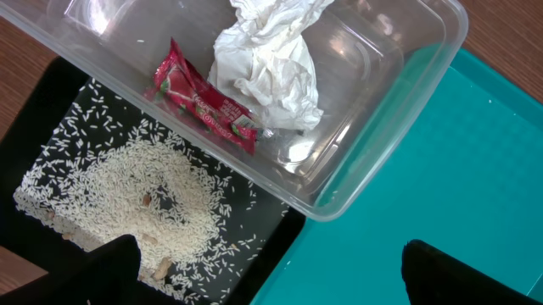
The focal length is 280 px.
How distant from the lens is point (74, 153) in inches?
11.06

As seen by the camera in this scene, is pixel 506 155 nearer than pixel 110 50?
No

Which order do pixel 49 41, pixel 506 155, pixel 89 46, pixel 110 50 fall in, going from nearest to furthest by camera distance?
pixel 49 41 → pixel 89 46 → pixel 110 50 → pixel 506 155

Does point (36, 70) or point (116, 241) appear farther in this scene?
point (36, 70)

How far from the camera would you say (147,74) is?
27.4 centimetres

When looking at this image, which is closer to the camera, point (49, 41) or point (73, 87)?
point (49, 41)

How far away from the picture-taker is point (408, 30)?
241 mm

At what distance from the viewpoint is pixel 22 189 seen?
0.28 metres

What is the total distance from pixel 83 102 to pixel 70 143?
44mm

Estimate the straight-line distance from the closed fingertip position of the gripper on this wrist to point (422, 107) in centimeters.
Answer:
16.2

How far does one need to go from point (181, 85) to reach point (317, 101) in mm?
137

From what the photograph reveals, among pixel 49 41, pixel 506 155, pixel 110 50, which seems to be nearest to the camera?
pixel 49 41

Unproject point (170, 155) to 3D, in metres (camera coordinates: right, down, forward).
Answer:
(-0.107, 0.002, 0.288)

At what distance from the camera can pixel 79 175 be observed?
28.3 cm

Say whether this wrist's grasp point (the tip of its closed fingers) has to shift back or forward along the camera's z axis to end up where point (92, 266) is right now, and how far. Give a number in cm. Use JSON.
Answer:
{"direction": "back", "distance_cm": 2.4}

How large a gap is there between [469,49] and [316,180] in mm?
224

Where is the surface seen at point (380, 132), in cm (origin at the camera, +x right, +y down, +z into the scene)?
(9.1, -1.7, 23.2)

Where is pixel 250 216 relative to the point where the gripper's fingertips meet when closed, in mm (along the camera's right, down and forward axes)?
(-23, 35, 204)

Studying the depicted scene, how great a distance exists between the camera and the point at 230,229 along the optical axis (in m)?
0.30

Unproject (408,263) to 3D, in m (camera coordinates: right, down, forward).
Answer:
(0.046, 0.037, 0.092)

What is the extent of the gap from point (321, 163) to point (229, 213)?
11.3 centimetres

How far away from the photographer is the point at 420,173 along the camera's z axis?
0.31 metres

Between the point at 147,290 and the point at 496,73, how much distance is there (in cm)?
44.1

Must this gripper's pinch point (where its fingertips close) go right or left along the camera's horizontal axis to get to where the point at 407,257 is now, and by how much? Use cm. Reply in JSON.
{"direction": "right", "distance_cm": 4.7}

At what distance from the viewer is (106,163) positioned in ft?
0.93

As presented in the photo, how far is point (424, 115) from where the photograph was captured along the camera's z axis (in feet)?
0.98

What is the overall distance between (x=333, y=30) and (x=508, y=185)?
0.876 ft
